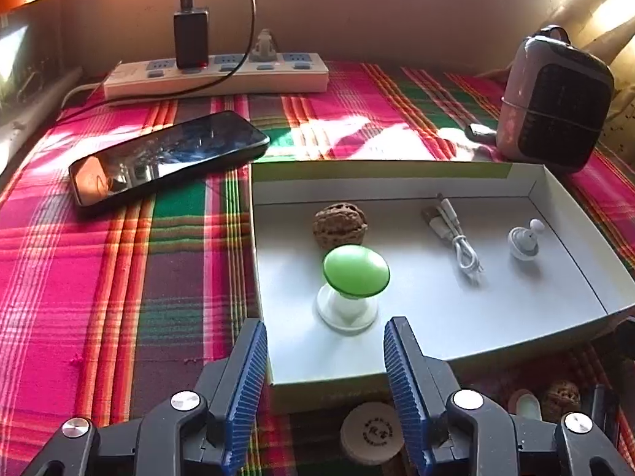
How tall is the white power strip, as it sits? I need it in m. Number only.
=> 0.029
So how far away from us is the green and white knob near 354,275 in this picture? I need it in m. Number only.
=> 0.179
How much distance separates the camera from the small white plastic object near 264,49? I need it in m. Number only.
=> 0.398
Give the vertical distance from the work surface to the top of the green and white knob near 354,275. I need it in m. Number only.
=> 0.034
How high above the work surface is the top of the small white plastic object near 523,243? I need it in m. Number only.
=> 0.031
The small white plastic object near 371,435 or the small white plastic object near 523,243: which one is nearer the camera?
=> small white plastic object near 371,435
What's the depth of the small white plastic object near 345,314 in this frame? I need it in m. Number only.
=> 0.191
